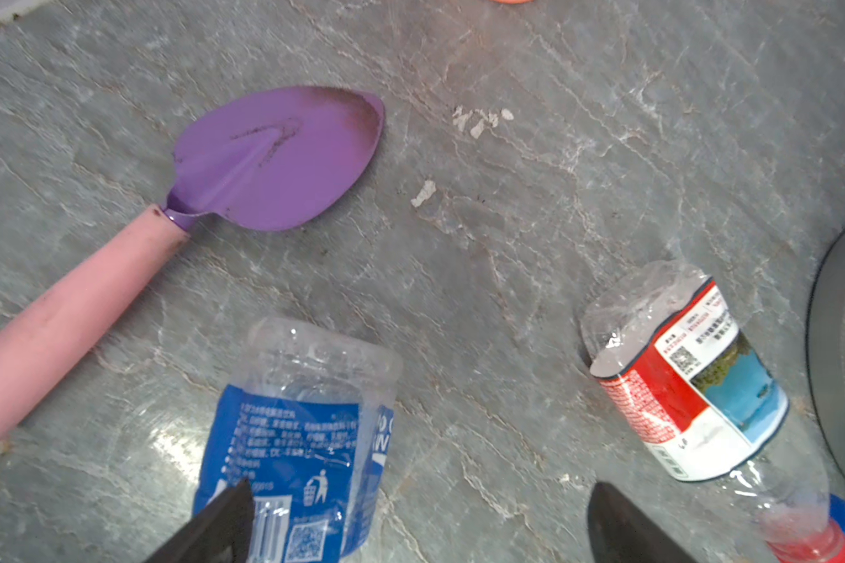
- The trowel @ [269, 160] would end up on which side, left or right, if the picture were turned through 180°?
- right
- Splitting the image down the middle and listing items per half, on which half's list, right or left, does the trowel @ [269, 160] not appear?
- right
